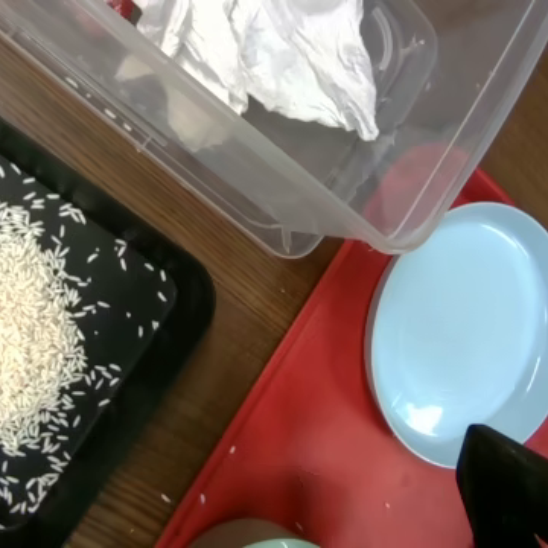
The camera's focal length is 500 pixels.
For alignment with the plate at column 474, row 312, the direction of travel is right.
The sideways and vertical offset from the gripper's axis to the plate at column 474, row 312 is 18 centimetres to the right and 11 centimetres down.
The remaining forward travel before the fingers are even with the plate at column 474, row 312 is 24 centimetres.
